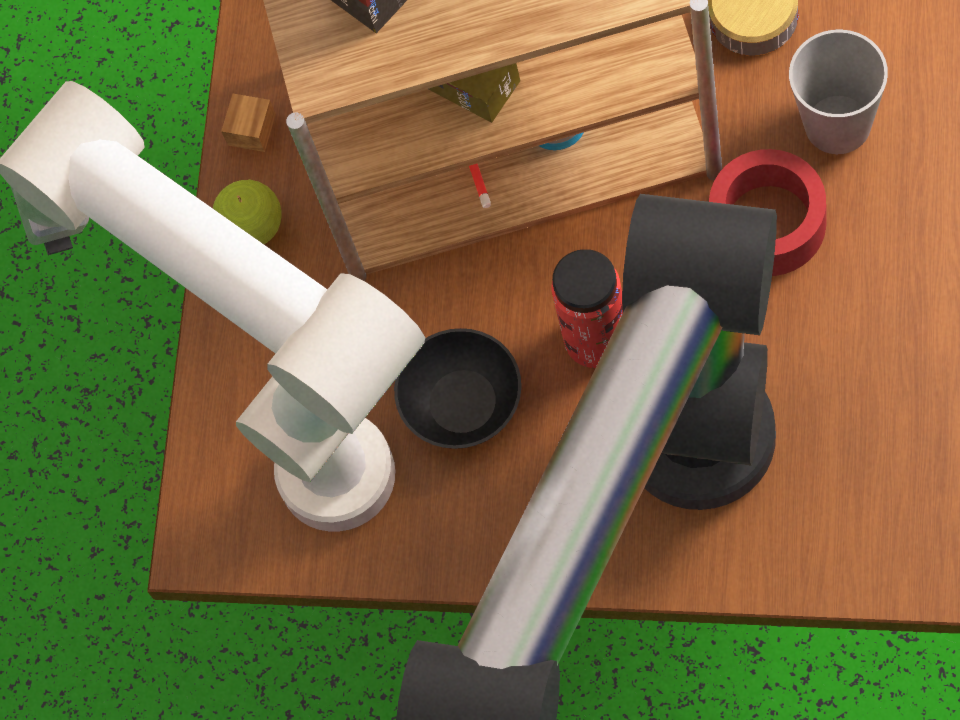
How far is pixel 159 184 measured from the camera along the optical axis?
2.16m

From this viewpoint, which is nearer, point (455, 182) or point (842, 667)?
point (455, 182)

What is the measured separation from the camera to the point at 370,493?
2.49 m

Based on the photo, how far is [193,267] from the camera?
6.938ft

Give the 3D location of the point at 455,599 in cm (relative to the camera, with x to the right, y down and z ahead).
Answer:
(-2.2, 21.4, 247.8)

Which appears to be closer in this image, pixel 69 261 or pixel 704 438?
pixel 704 438

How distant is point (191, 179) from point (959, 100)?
3.635 feet

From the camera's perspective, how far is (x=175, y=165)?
337.4 centimetres

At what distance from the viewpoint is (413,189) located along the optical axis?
2617 millimetres

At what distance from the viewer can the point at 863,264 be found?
254.8 centimetres

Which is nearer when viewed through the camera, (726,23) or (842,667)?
(726,23)

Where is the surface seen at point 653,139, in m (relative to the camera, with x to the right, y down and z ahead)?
(0.163, -0.207, 2.606)

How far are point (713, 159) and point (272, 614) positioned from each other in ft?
2.90

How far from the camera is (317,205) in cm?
263.6

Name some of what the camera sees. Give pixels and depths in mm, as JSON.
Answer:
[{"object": "jar", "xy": [586, 303], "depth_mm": 2408}, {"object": "cup", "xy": [838, 88], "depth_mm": 2598}]

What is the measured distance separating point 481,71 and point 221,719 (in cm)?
107.5

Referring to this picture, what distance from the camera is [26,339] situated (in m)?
3.31

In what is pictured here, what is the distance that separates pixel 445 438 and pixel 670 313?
1.100ft
